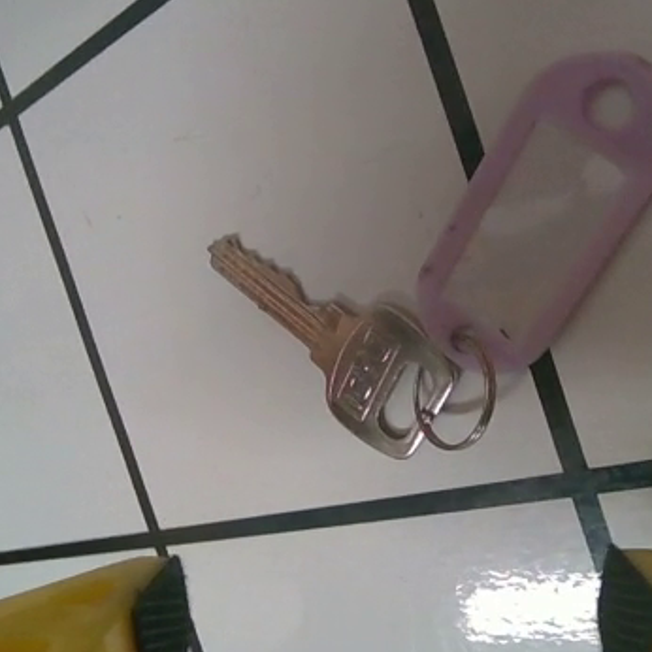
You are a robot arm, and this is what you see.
<question>Which way should the end effector shift to line up with the lilac key, left or right?</question>
<answer>In this image, the lilac key sits on the gripper's right.</answer>
<question>In this camera frame, is the lilac key above or below where the gripper is pointing, i.e. should it move up or down?</question>
<answer>Judging by the wrist camera, the tool tip reaches alignment with the lilac key by moving up.</answer>
<question>How far in front of the tool tip does the lilac key sit along the tool axis, ignoring sideways offset (m)? Roughly is fine.</question>
<answer>The remaining forward travel before the fingers are even with the lilac key is 0.03 m.</answer>
